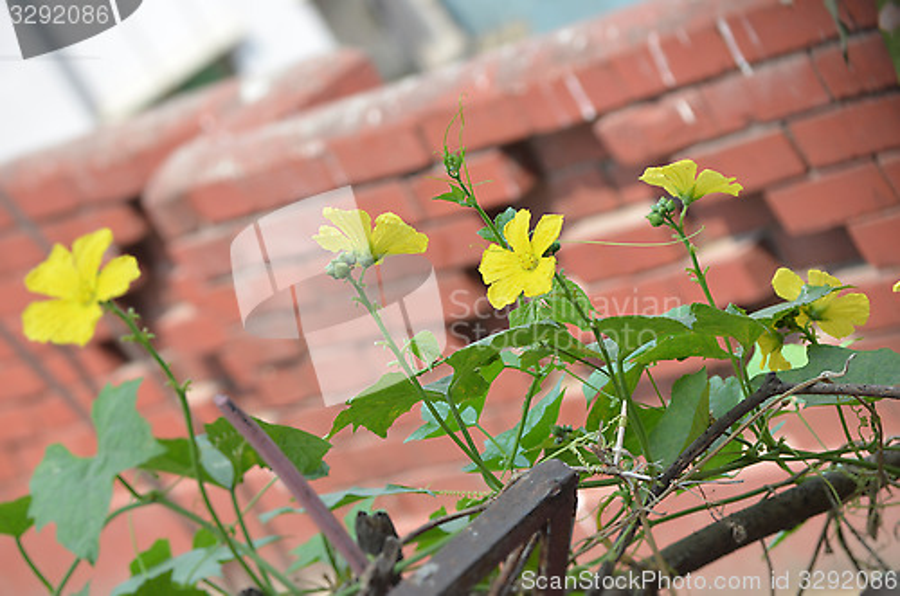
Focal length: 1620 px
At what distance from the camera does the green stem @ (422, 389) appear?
about 975 millimeters

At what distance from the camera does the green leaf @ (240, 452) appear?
about 1021 millimeters

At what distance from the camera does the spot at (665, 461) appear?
about 976 millimeters

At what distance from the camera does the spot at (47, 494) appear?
about 987 millimeters

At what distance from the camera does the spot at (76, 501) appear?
about 960 millimeters

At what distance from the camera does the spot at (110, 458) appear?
about 956 millimeters

